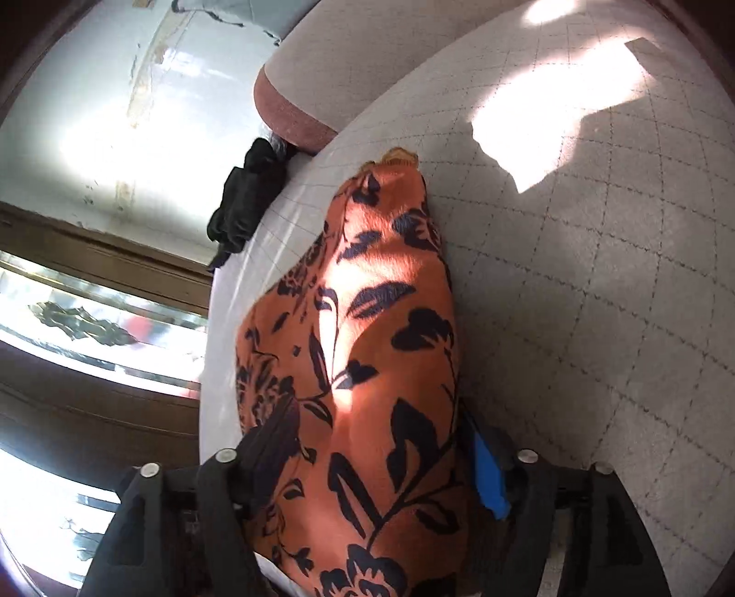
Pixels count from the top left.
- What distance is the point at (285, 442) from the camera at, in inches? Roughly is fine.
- 4 in
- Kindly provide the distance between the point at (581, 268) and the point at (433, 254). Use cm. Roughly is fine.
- 8 cm
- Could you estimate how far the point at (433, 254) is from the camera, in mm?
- 137 mm
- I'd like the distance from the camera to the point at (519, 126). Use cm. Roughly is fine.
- 15 cm
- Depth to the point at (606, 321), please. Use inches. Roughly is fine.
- 4 in
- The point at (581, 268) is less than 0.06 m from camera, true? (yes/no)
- no
